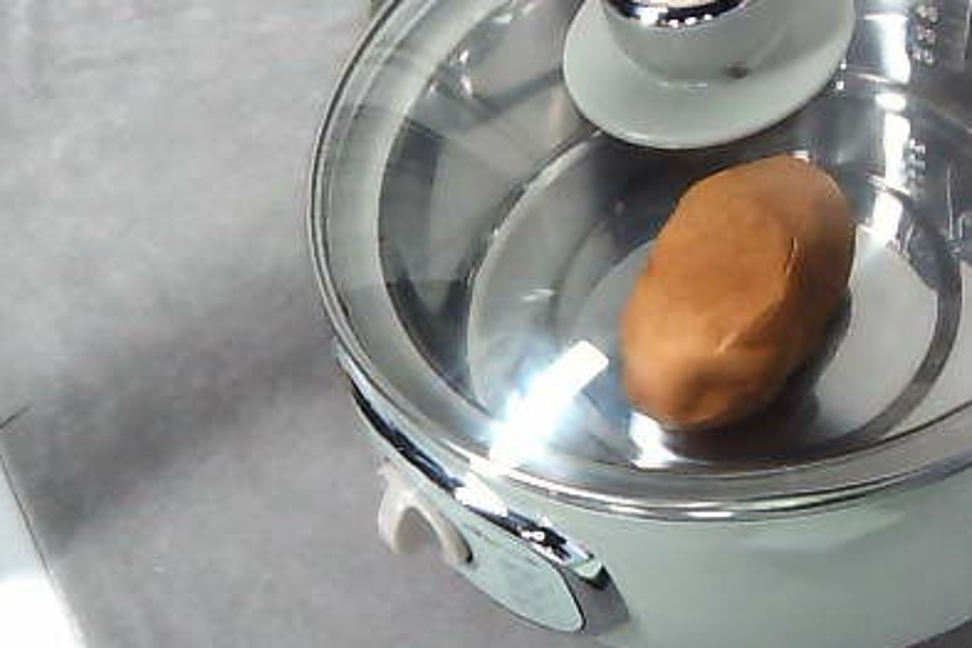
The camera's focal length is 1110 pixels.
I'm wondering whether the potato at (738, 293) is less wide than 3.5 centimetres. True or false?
false
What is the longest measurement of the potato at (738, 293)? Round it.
9 centimetres
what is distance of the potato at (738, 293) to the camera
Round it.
32 centimetres
